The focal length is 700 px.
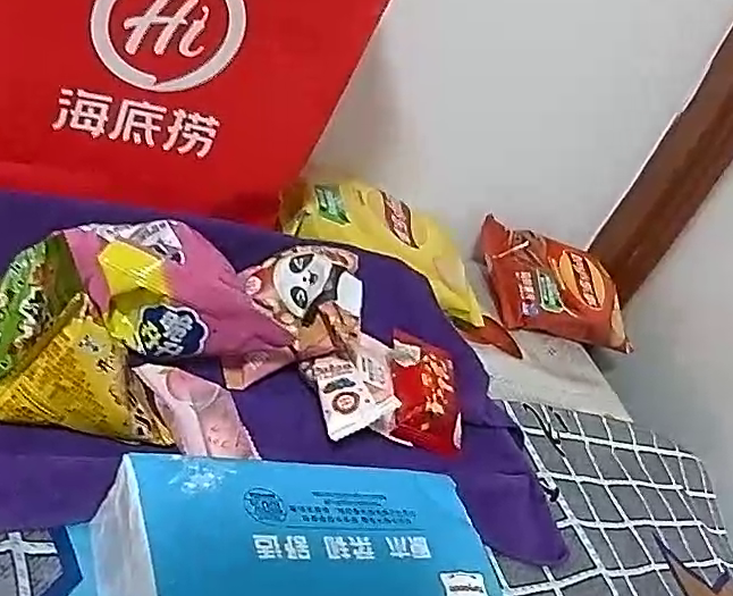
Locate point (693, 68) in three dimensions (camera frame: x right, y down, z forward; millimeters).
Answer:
(373, -278, 701)

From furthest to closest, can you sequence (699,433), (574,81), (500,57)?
(699,433)
(574,81)
(500,57)

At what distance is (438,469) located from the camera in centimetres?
40.2

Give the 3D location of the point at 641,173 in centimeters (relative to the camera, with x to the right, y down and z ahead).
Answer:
(32.4, -16.2, 77.4)

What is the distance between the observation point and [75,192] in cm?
39.6

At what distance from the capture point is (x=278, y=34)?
389 mm

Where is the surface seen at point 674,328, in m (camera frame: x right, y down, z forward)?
(0.359, 0.013, 0.762)

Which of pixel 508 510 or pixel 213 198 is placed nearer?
pixel 508 510

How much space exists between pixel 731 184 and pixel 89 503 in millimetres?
746

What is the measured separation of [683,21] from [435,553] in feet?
2.121

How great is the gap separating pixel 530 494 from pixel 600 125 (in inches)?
18.48

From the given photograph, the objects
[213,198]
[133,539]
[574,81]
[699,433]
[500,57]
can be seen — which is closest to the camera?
[133,539]

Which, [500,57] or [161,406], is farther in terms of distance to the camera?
[500,57]

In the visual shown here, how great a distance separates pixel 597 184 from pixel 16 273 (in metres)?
0.643

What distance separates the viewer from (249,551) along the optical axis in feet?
0.722

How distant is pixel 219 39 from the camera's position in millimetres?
378

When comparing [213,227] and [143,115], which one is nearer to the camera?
[143,115]

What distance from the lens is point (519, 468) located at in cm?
39.3

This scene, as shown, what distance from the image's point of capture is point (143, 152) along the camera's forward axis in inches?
15.84

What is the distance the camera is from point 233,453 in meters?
0.302

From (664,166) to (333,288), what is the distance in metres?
0.550

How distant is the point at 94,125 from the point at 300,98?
0.122 m

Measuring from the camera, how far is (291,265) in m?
0.382
